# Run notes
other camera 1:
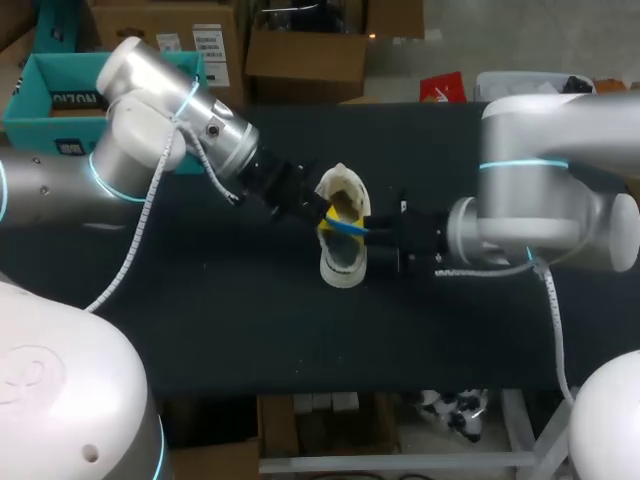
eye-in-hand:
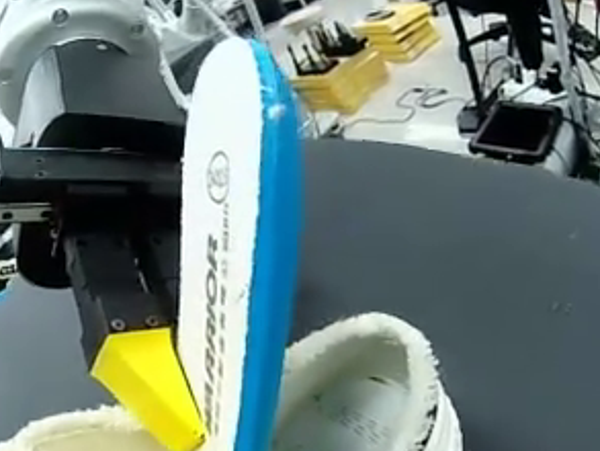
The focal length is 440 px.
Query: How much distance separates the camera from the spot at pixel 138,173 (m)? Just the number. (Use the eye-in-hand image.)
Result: 0.162
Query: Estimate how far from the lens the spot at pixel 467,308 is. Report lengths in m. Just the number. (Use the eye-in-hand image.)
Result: 0.195
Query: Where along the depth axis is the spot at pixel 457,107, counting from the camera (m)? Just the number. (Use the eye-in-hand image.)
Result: 1.886
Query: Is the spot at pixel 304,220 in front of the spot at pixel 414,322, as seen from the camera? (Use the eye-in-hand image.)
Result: No.
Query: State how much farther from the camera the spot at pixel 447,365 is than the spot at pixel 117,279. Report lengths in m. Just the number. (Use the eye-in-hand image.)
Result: 0.044
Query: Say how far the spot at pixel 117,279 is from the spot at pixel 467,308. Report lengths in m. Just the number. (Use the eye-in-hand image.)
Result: 0.156
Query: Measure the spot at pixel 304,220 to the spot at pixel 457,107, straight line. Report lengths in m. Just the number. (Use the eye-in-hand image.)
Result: 1.835
